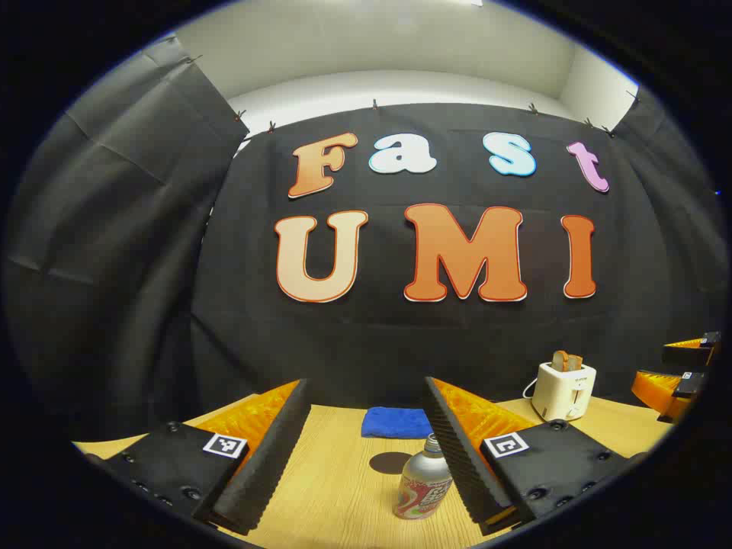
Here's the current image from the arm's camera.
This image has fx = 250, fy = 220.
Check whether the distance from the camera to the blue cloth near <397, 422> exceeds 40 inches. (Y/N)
N.
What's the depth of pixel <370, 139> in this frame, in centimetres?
About 87.1 centimetres.
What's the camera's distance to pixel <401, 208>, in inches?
About 28.5 inches.
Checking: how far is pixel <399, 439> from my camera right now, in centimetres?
About 41.6 centimetres.
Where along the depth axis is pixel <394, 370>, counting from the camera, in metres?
About 0.617 metres.
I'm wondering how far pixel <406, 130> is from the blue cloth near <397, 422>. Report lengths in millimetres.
About 1156 millimetres.
